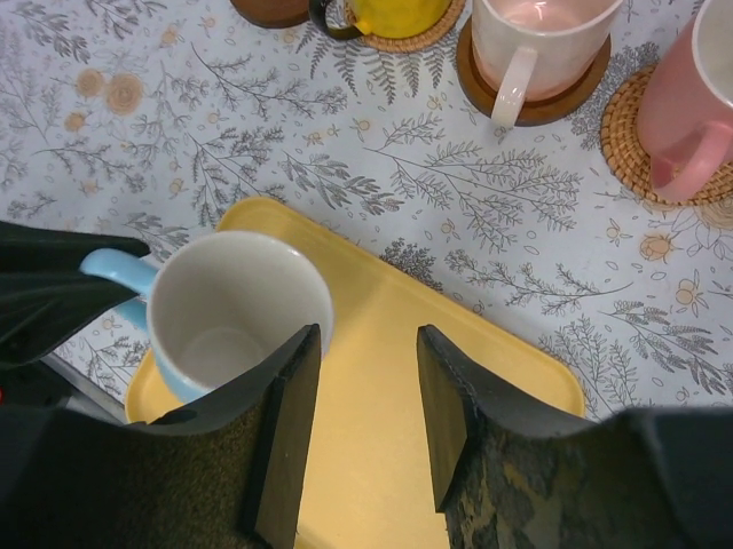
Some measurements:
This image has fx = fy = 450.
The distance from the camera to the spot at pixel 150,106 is 39.8 centimeters.
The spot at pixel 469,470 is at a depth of 7.5 centimeters.
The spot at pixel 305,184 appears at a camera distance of 36.4 centimeters.
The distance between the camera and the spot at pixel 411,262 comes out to 34.2 centimeters.
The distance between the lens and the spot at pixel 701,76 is 21.3 centimeters.
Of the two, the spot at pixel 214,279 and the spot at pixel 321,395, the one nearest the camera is the spot at pixel 214,279.
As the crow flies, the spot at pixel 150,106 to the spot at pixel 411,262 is 27.5 centimeters.
